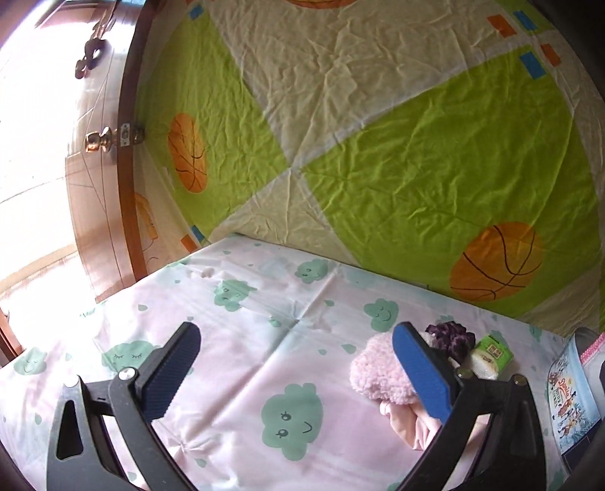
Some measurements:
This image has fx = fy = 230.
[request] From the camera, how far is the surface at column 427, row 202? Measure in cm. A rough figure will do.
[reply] Its depth is about 24 centimeters.
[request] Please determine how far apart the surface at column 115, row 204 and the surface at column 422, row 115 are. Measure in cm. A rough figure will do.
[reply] roughly 64 centimeters
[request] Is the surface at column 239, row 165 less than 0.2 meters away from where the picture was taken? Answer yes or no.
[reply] No.
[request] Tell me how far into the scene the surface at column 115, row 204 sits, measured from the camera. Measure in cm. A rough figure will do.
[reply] Its depth is about 44 centimeters.
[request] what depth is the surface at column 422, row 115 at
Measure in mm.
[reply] That's 195 millimeters.
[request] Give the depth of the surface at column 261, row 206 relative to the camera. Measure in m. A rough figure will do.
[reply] Maybe 0.36 meters.
